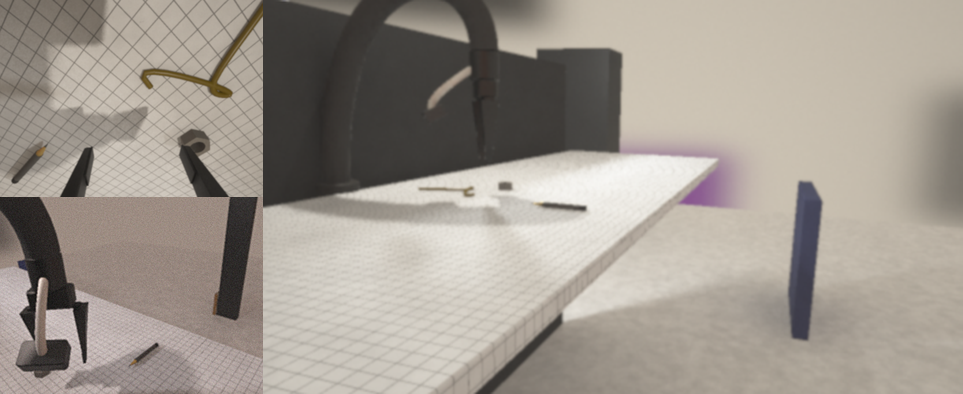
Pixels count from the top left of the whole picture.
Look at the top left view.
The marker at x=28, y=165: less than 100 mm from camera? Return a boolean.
false
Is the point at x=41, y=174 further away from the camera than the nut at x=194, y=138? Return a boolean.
true
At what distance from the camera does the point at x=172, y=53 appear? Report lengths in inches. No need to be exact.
Depth: 6 in.
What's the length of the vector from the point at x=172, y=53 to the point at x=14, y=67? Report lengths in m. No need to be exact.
0.17 m or so.
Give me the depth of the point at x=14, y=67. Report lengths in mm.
Somewhere near 156 mm.
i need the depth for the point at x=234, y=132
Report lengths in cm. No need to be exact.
About 21 cm.
